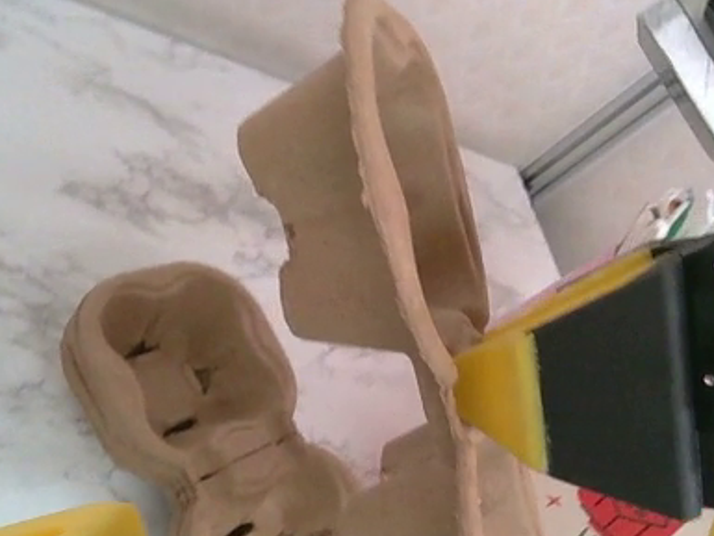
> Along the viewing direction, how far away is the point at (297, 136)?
18.1 centimeters
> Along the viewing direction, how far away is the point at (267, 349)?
39.7 centimeters
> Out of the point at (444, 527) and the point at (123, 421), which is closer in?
the point at (444, 527)
